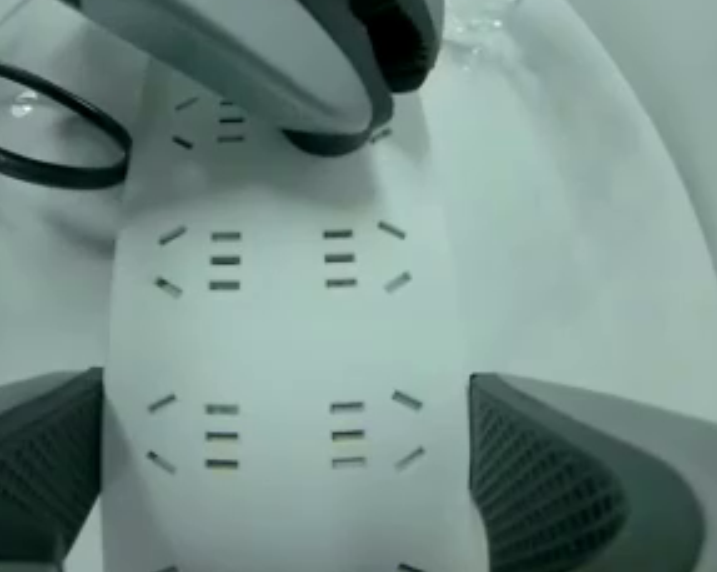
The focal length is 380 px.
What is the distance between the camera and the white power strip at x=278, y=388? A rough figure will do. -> It's 9 centimeters away.
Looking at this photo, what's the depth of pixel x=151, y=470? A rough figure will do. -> Close to 8 centimeters.
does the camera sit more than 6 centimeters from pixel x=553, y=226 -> yes
